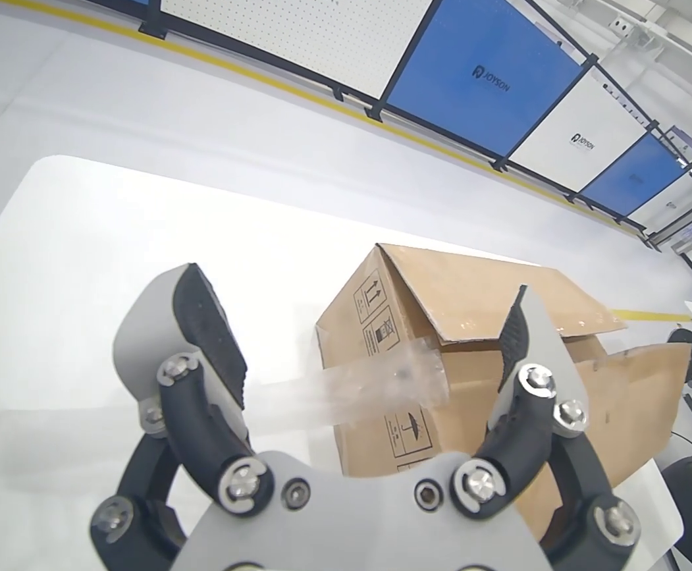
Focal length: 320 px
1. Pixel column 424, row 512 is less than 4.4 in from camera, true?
yes
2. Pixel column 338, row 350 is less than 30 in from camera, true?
yes
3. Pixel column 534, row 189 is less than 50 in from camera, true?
no
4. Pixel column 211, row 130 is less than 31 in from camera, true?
no
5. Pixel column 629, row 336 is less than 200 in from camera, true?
yes
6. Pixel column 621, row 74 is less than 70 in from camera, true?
no
